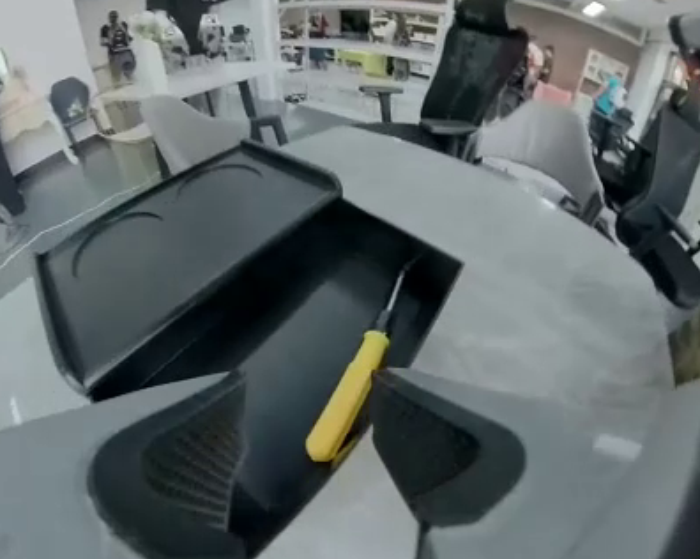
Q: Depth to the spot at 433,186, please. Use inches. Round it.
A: 15 inches from the camera.
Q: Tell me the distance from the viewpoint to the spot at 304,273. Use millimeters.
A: I'd estimate 247 millimeters.
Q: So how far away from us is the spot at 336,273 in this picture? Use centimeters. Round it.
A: 25 centimeters, roughly.
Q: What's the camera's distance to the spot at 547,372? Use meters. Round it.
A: Depth: 0.22 meters.
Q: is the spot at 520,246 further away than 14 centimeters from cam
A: yes
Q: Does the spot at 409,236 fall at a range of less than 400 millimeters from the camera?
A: yes
